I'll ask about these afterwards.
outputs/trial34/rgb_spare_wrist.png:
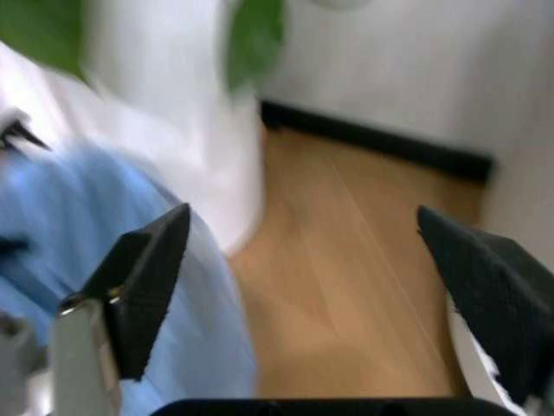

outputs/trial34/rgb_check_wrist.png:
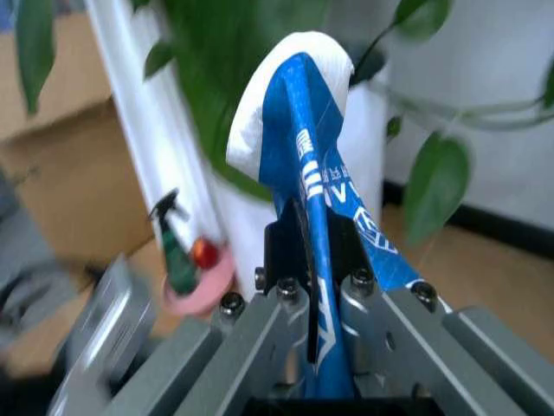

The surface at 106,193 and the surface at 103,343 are 0.86 m apart.
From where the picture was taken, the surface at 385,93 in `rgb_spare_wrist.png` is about 0.72 m away.
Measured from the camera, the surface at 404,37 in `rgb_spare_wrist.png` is 0.64 m away.
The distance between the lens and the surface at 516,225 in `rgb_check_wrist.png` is 0.69 m.
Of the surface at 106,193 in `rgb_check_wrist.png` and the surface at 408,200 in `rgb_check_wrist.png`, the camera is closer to the surface at 408,200 in `rgb_check_wrist.png`.
